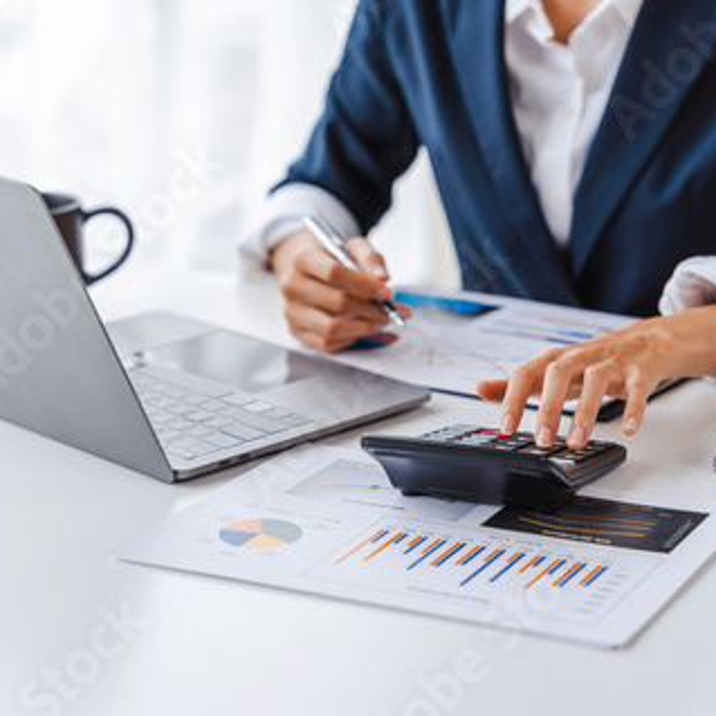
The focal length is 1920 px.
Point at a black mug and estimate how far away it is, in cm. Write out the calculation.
Position in the image: (77, 225)
Edge pixels: (43, 191), (120, 265)
Size in pixels = sqrt((120 - 43)^2 + (265 - 191)^2) = 107 px
Real size ≈ 7.5 cm
Distance from the camera = focal length * real size / size in pixels = 1920 * 7.5 / 107 = 134.6 cm
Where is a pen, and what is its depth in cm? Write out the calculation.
Position in the image: (342, 256)
Edge pixels: (308, 216), (402, 326)
Size in pixels = sqrt((402 - 308)^2 + (326 - 216)^2) = 145 px
Real size ≈ 10.7 cm
Distance from the camera = focal length * real size / size in pixels = 1920 * 10.7 / 145 = 141.7 cm
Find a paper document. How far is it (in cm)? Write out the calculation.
Position in the image: (445, 546)
Edge pixels: (117, 551), (696, 568)
Size in pixels = sqrt((696 - 117)^2 + (568 - 551)^2) = 579 px
Real size ≈ 30.2 cm
Distance from the camera = focal length * real size / size in pixels = 1920 * 30.2 / 579 = 100.1 cm
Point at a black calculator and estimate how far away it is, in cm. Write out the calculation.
Position in the image: (492, 465)
Edge pixels: (362, 447), (618, 465)
Size in pixels = sqrt((618 - 362)^2 + (465 - 447)^2) = 257 px
Real size ≈ 13.8 cm
Distance from the camera = focal length * real size / size in pixels = 1920 * 13.8 / 257 = 103.1 cm
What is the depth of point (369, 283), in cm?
132.0
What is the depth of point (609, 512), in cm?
103.7
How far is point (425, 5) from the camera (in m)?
1.530
